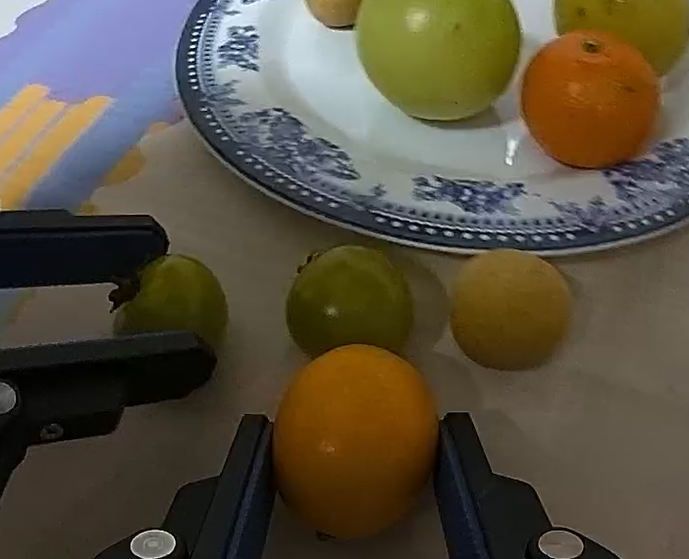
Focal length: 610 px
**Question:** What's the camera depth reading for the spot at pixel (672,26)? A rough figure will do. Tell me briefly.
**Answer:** 0.16m or so.

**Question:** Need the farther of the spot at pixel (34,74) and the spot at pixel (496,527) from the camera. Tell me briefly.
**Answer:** It's the spot at pixel (34,74).

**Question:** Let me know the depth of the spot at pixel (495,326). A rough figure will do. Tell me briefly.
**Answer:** The spot at pixel (495,326) sits about 0.13m away.

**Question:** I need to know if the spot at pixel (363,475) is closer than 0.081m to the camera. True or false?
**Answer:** False

